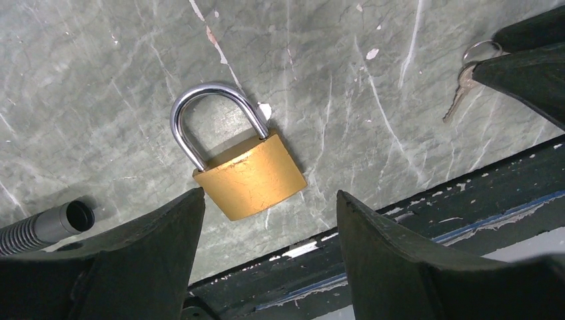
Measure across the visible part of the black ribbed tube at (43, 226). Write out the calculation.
Actual size ≈ 2.3 cm
Edge pixels: (38, 213), (51, 244)
Size in the image = √((51 − 38)² + (244 − 213)²) = 34 px
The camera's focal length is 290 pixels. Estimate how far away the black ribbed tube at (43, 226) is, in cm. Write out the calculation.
Depth = focal length × actual size ÷ size in the image = 290 × 2.3 ÷ 34 = 19.6 cm
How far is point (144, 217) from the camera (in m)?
0.103
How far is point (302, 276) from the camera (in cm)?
29.4
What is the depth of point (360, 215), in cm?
10.7
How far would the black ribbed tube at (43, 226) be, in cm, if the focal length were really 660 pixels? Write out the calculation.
Depth = focal length × actual size ÷ size in the image = 660 × 2.3 ÷ 34 = 44.6 cm
